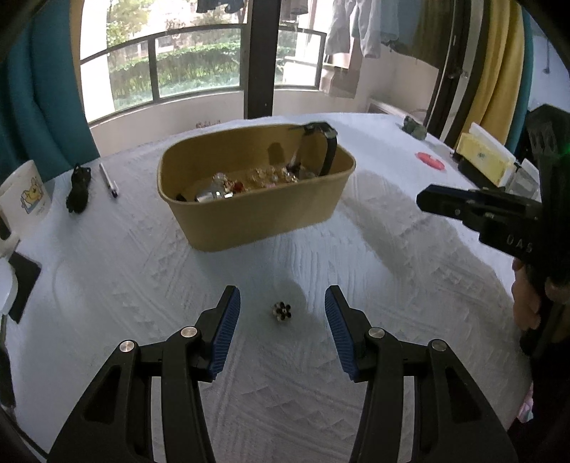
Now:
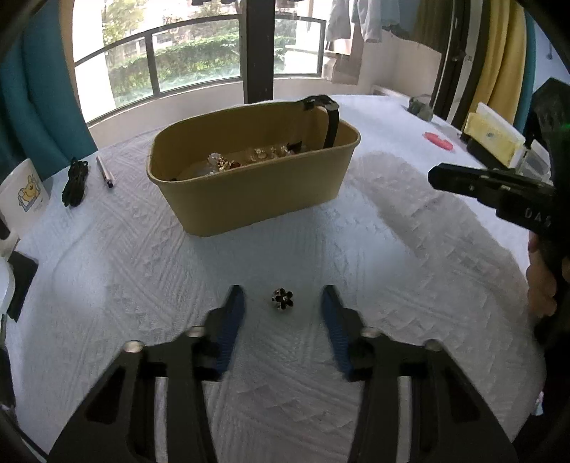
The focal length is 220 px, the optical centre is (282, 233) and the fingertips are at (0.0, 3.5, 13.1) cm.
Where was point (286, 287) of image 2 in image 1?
[285, 300]
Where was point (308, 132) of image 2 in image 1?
[307, 154]
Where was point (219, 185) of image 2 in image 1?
[227, 208]
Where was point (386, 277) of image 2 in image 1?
[374, 292]
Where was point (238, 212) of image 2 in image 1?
[241, 231]
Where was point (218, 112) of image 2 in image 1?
[223, 131]
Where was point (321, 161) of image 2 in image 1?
[319, 187]
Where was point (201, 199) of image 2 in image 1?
[208, 219]
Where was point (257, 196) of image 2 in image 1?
[260, 217]
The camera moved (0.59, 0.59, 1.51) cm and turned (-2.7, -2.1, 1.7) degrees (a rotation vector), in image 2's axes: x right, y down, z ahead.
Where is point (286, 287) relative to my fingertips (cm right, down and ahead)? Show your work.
In image 1: (285, 300)
Lens distortion: small
With the camera's turn undone = (285, 300) rotated by (2.7, 2.1, -1.7) degrees = (295, 289)
Shift in x = 295 - 286 = 9 px, too small to triangulate
Estimated depth ≈ 13.1 cm
Right of the camera = (x - centre x) * depth / focal length = (286 - 282) * 13.1 / 220 = 0.2 cm
Down from the camera = (y - centre y) * depth / focal length = (287 - 233) * 13.1 / 220 = 3.2 cm
From the fingertips = (right, down, depth) - fingertips = (0.2, 3.2, 13.1) - (0.0, 3.5, 13.1) = (0.2, -0.3, 0.0) cm
Between the fingers? yes
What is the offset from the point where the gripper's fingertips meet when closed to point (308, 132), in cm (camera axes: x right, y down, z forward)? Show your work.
In image 1: (307, 154)
Lens distortion: small
With the camera's turn undone = (307, 154) rotated by (2.7, 2.1, -1.7) degrees = (313, 141)
Shift in y = 141 - 132 = 9 px, too small to triangulate
Estimated depth ≈ 21.8 cm
Right of the camera ≈ 2.8 cm
Down from the camera ≈ -10.8 cm
From the fingertips = (right, down, depth) - fingertips = (2.8, -10.8, 21.8) - (0.0, 3.5, 13.1) = (2.8, -14.3, 8.7) cm
Between the fingers? no
